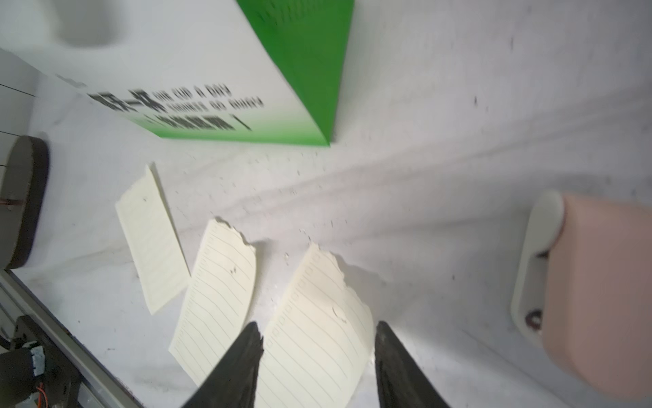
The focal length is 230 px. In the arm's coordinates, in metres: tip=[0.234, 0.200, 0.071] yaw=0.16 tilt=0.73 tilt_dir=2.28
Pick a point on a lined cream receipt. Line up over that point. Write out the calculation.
Lined cream receipt: at (218, 295)
Going straight down, the gripper lands at: (355, 301)
Gap right in the image ~ -0.123 m
Gap up in the image ~ -0.010 m (measured parallel to the ground, though from here the point appears above the landing spot)
Image right, in the arm's axes = (cos(yaw), sin(yaw)) = (cos(0.16), sin(0.16)) = (0.987, 0.159)
Image up, in the arm's axes = (-sin(yaw), cos(yaw)) = (-0.159, 0.987)
Move = gap right * image right + gap up * image up = -0.123 * (0.987, 0.159) + (-0.010) * (-0.159, 0.987) = (-0.120, -0.029) m
Target = tip + move = (0.234, 0.200) + (-0.120, -0.029) = (0.114, 0.171) m
Distance to move = sqrt((-0.120)**2 + (-0.029)**2) = 0.123 m
Lined up already (within 0.02 m)? 0.123 >= 0.02, so no
